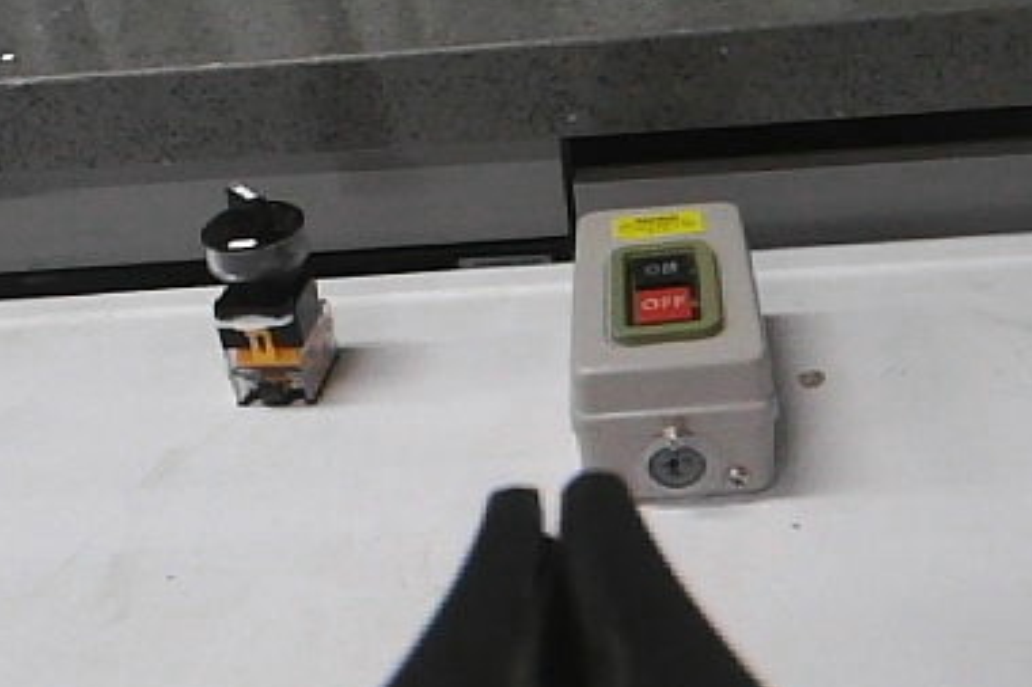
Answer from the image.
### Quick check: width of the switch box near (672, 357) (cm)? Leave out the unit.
5.6

